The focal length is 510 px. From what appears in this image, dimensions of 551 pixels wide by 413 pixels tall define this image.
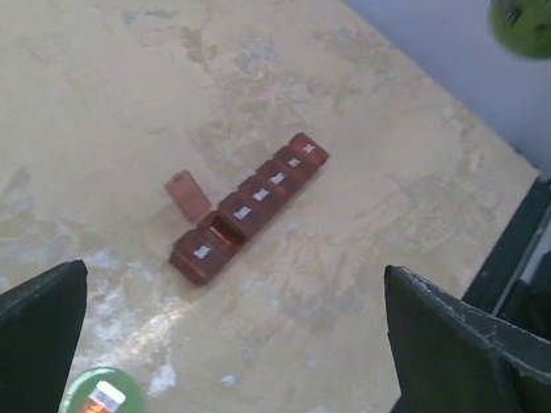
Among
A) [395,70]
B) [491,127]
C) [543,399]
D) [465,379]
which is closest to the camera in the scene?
[543,399]

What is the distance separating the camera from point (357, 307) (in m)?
0.452

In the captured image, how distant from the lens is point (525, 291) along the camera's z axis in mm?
541

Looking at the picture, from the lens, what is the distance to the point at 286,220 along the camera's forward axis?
47.4cm

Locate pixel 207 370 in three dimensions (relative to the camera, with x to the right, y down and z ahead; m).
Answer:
(-0.049, 0.118, 0.369)

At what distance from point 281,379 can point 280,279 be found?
0.084 m

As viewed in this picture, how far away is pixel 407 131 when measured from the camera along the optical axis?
62.5 cm

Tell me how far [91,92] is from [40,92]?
0.146 feet

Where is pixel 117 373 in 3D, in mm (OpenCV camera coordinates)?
(-102, 107, 327)

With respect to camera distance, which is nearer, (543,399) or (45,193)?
(543,399)

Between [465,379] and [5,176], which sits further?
[5,176]

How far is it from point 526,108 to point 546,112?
0.026m

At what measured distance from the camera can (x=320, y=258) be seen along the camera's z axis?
466 millimetres

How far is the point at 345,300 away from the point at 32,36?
38.4cm

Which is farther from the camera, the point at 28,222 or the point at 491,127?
the point at 491,127

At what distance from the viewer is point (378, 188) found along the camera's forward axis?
0.547m

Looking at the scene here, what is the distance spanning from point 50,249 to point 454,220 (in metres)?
0.412

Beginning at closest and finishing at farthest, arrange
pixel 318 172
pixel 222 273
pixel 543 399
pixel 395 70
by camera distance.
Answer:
1. pixel 543 399
2. pixel 222 273
3. pixel 318 172
4. pixel 395 70

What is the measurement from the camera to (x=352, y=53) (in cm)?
67.6

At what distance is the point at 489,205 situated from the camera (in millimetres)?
608

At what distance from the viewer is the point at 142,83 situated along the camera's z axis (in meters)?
0.498

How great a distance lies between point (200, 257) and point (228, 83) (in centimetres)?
23.3

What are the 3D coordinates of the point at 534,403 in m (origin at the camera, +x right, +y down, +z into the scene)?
(0.036, 0.027, 0.071)
